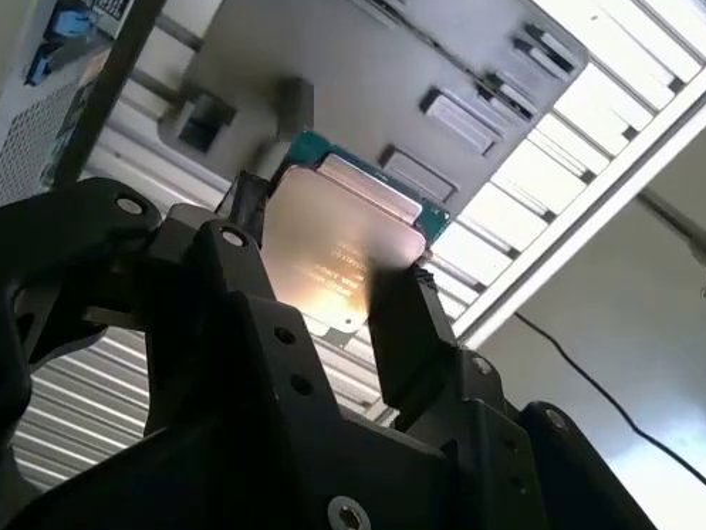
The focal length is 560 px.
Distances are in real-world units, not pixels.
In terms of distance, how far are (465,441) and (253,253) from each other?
50 mm

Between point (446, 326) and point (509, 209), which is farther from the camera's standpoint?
point (509, 209)

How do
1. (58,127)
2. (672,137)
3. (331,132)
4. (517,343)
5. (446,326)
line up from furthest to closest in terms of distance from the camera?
(517,343), (672,137), (331,132), (58,127), (446,326)

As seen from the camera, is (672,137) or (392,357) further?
(672,137)

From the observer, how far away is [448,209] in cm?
42.7

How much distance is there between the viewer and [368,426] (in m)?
0.09

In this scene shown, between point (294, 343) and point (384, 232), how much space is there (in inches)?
2.36

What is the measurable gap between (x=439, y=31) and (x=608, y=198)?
187 millimetres

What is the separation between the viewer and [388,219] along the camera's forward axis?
0.14 m

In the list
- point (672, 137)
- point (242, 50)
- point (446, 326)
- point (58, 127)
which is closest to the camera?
point (446, 326)

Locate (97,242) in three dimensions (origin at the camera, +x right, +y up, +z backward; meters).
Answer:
(-0.042, 0.004, -0.090)

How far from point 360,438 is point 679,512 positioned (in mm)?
2502

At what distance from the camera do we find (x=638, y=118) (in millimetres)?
411

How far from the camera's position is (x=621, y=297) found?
1.55m

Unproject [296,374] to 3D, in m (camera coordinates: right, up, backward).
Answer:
(-0.008, -0.015, -0.079)

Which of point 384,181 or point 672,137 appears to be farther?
point 672,137

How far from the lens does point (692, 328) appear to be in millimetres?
1624

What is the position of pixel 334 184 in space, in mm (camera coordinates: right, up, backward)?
(-4, 19, -132)

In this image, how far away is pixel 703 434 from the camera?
73.64 inches

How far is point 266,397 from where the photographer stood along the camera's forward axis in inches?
2.87

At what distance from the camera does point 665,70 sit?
394mm

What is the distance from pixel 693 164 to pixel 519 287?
1121 millimetres

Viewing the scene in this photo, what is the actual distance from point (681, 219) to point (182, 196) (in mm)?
545
